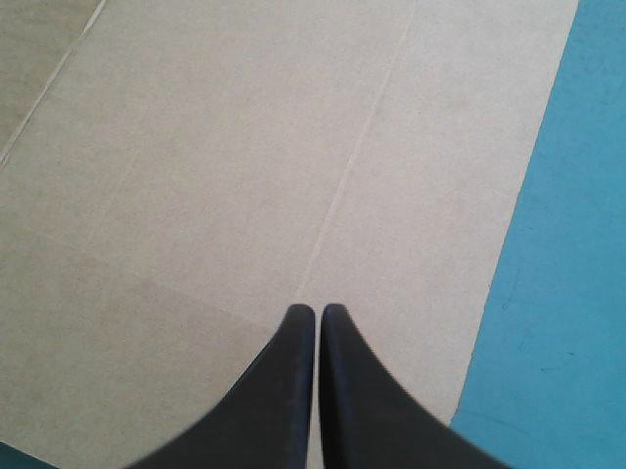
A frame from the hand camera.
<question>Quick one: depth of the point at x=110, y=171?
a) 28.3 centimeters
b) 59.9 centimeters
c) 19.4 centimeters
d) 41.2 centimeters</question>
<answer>a)</answer>
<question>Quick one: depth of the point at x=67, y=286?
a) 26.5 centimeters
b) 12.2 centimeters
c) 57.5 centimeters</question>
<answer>a)</answer>
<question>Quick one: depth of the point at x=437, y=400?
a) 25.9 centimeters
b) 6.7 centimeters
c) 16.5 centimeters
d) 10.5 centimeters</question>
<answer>a)</answer>
